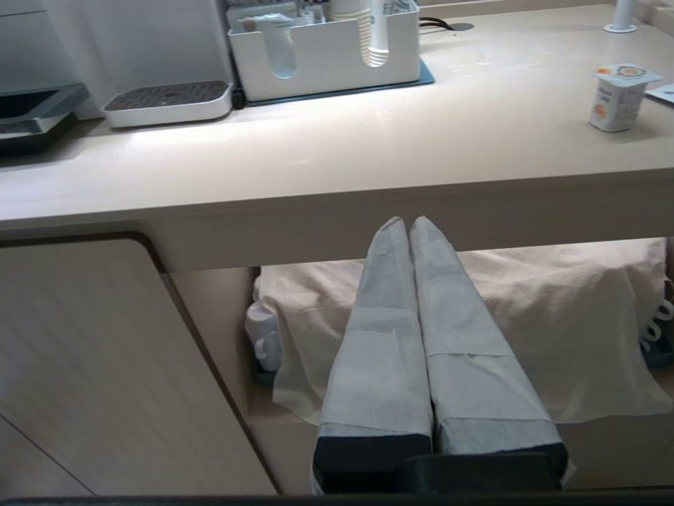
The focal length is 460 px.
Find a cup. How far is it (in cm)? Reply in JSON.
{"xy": [618, 97], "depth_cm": 52.8}
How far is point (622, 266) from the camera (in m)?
0.770
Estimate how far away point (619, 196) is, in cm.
51.2
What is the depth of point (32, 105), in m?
0.656
